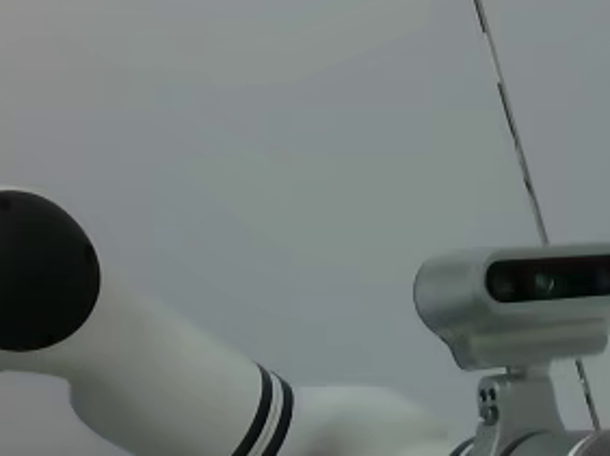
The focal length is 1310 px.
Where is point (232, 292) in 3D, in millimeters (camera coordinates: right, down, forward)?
(-45, 40, 820)

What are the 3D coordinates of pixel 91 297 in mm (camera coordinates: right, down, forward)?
(-78, 26, 499)

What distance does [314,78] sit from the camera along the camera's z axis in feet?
2.670

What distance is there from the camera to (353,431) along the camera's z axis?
561 mm

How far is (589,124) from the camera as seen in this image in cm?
82.7

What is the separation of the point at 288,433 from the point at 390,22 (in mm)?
341

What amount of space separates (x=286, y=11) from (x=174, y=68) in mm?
77

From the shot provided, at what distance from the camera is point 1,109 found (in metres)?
0.811

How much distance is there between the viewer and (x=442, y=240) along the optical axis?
822mm

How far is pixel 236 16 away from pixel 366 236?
15.7cm

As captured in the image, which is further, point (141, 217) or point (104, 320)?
point (141, 217)

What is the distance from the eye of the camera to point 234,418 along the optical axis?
0.538 metres

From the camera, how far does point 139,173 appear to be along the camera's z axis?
814mm

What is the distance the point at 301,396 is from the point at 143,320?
0.278 feet

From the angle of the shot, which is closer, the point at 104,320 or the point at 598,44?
the point at 104,320

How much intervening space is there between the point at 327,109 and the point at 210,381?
0.314 metres

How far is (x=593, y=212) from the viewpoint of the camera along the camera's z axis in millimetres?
830

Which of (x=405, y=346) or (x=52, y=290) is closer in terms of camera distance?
(x=52, y=290)

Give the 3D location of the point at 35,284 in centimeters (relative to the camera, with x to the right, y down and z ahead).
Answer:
(-9.6, 2.0, 48.5)

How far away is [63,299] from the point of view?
1.612 ft

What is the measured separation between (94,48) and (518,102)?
26.3 cm
